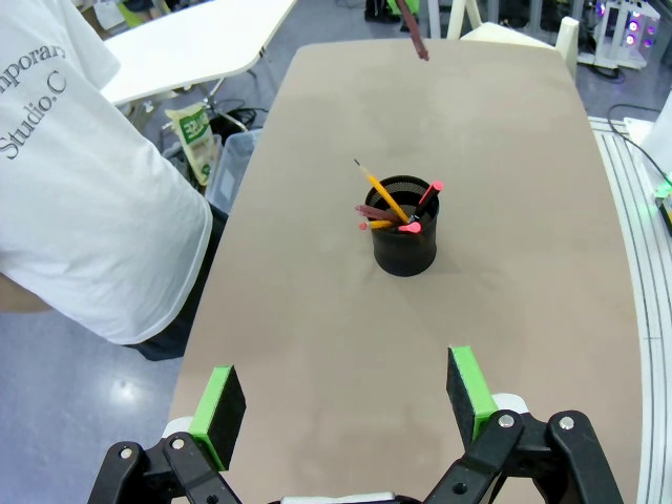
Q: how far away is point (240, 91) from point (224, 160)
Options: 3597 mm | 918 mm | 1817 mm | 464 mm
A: 918 mm
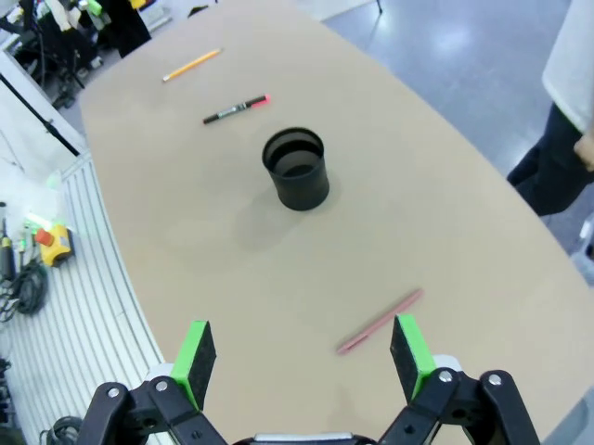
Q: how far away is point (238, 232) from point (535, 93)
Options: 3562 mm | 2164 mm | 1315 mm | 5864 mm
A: 2164 mm
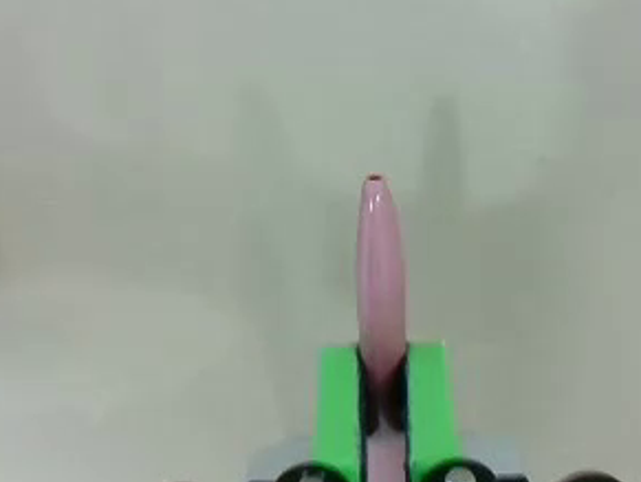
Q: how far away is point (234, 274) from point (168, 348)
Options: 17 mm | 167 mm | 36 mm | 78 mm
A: 36 mm
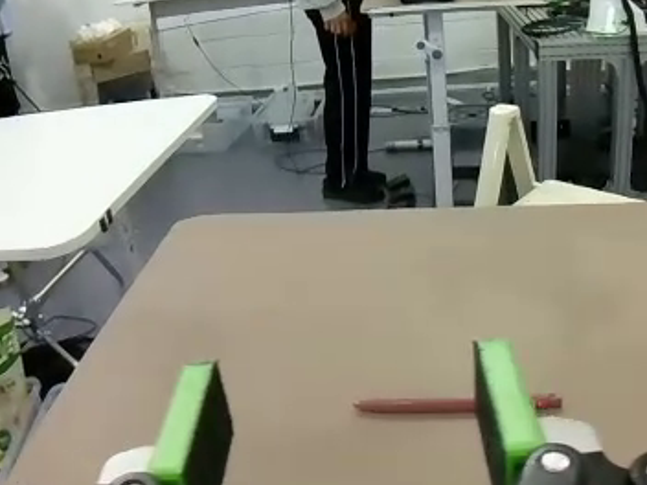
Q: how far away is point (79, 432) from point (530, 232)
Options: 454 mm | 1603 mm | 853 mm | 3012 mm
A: 454 mm
